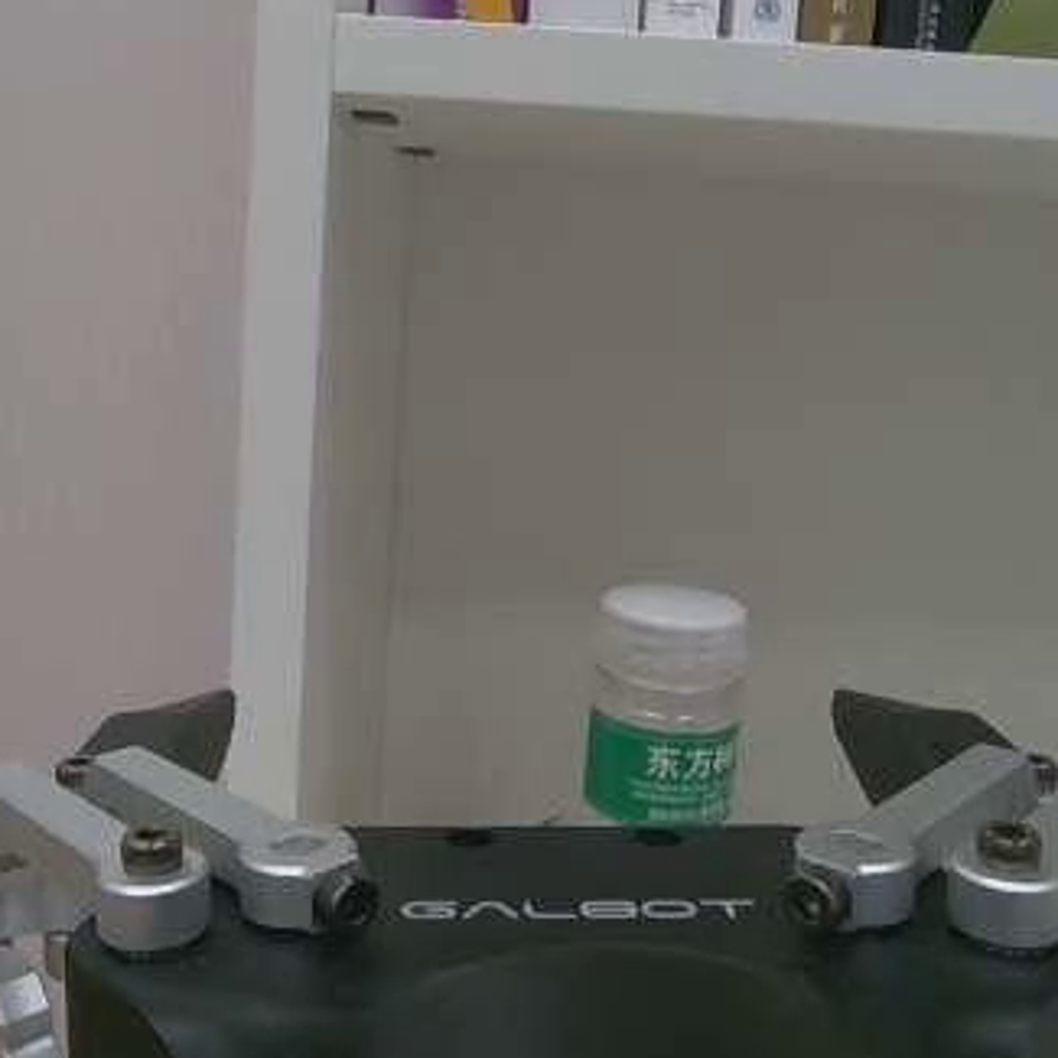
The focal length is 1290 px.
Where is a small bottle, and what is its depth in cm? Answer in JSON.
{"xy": [672, 646], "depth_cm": 32.8}
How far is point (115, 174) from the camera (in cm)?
54.4
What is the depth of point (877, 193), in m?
0.53
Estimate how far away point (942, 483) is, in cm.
54.2
